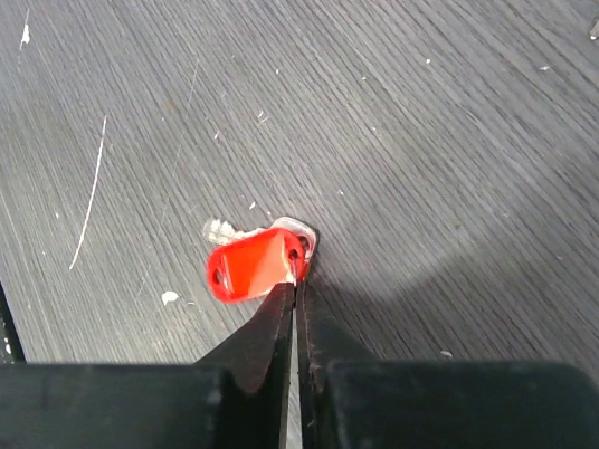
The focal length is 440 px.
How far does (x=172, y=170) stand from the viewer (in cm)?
19.0

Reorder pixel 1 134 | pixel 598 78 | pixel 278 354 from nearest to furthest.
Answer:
pixel 278 354 < pixel 598 78 < pixel 1 134

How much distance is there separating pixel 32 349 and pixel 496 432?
0.874ft

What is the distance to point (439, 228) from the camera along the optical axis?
132mm

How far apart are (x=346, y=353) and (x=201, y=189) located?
115 mm

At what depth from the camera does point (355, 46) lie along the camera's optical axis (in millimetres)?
150

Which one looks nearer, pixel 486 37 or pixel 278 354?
pixel 278 354

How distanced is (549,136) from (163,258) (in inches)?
5.92

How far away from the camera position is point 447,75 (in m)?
0.134

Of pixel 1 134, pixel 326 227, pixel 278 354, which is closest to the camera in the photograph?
pixel 278 354

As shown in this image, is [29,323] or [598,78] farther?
[29,323]

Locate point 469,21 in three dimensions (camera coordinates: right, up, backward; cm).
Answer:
(5.1, 6.0, -13.2)

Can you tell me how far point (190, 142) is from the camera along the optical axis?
18.6cm

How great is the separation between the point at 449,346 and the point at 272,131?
9.7 cm

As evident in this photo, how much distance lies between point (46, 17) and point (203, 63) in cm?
12.9

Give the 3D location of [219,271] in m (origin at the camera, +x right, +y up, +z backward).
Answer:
(-0.031, -0.018, -0.168)

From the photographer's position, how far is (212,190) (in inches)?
7.01

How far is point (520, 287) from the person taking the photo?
0.120 m

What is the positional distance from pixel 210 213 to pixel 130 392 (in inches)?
5.81

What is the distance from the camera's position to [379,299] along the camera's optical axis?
14.0cm

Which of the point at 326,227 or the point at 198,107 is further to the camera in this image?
the point at 198,107

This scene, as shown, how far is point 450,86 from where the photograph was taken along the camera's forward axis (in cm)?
13.3

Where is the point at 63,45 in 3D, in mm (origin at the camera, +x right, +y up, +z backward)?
(-127, 96, -238)
